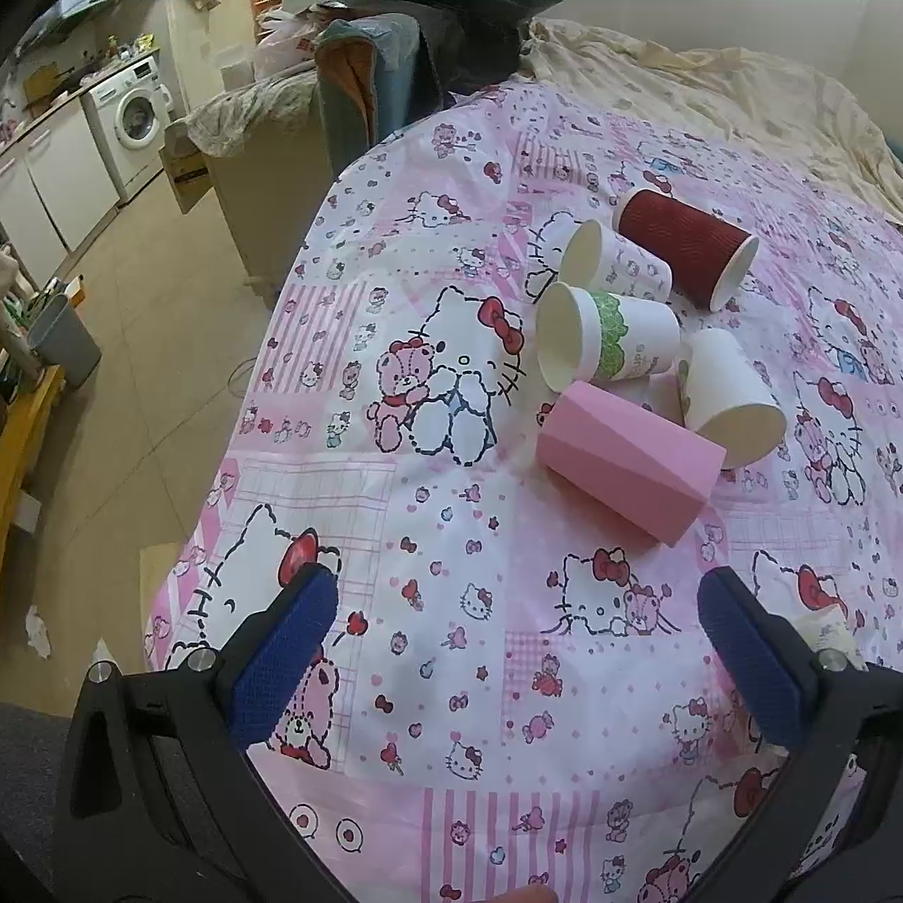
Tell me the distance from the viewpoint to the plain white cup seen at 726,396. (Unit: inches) about 9.2 in
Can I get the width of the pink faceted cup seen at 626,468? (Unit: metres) about 0.057 m
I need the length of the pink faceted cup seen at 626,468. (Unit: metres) about 0.097 m
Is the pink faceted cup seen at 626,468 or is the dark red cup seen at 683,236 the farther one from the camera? the dark red cup
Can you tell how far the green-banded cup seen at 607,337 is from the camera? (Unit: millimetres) about 243 mm
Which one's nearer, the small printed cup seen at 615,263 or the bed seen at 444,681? the bed
